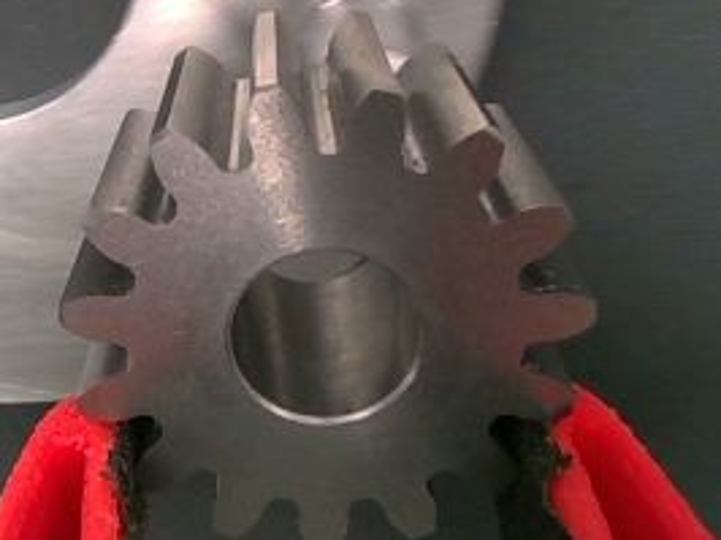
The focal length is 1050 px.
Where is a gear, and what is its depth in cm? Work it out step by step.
Location: (261, 240)
Opposite edges: (159, 473), (483, 108)
Size in pixels = √((483 - 159)² + (473 - 108)²) = 488 px
True size ≈ 3.9 cm
Depth = focal length × true size / size in pixels = 1050 × 3.9 / 488 = 8.4 cm
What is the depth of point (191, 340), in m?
0.081
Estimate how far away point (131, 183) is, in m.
0.082
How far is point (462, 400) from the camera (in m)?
0.082
